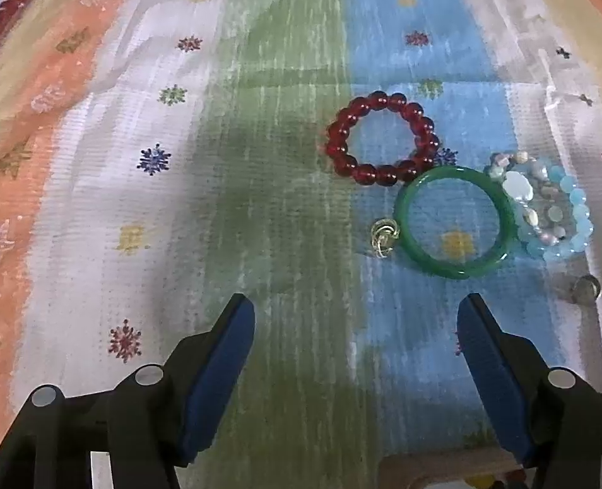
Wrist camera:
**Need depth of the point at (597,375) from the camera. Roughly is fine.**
Close to 174 millimeters.

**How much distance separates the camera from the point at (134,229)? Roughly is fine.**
It's 217 millimeters away.

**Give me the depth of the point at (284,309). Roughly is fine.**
Roughly 200 millimeters.

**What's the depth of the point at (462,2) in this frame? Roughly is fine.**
Roughly 285 millimeters from the viewpoint.

